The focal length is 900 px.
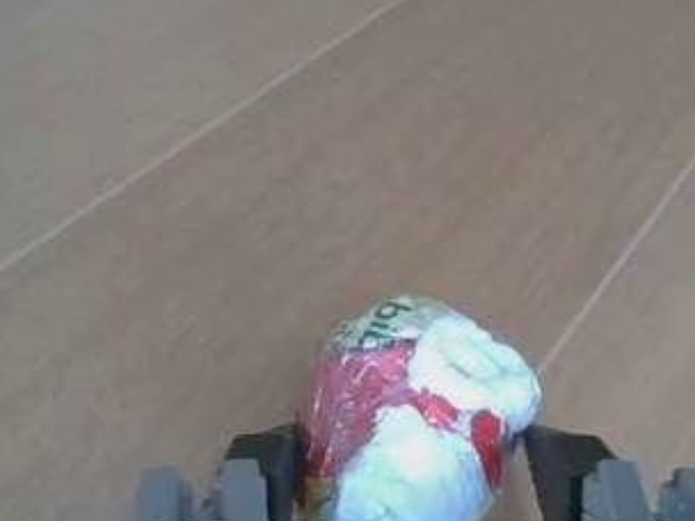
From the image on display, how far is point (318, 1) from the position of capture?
0.378m

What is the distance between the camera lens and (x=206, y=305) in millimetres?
270

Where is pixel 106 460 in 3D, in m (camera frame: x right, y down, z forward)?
(-0.062, 0.052, 0.233)

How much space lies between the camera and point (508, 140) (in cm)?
34.1

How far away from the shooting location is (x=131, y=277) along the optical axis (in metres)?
0.270

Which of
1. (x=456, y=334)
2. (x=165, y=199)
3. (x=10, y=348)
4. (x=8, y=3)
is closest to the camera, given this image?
(x=456, y=334)

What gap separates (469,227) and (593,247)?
0.146ft

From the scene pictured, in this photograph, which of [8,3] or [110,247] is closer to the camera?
[110,247]

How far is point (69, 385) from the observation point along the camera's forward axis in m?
0.245

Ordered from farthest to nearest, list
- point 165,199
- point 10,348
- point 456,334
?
point 165,199 > point 10,348 > point 456,334

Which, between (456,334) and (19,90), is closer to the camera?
(456,334)

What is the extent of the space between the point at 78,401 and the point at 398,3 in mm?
228

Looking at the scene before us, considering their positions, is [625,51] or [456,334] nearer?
[456,334]

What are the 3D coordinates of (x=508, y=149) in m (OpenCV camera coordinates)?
(0.061, -0.042, 0.337)

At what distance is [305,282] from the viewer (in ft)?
0.926

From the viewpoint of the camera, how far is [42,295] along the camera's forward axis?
0.261 m

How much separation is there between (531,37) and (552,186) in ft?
0.297

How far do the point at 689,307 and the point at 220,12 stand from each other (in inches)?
8.39

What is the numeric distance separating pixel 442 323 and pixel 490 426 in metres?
0.026

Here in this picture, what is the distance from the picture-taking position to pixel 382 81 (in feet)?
1.152

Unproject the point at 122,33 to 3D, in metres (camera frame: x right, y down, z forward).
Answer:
(-0.086, -0.087, 0.342)

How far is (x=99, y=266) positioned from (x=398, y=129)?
12.4 centimetres

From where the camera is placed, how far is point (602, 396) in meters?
0.272
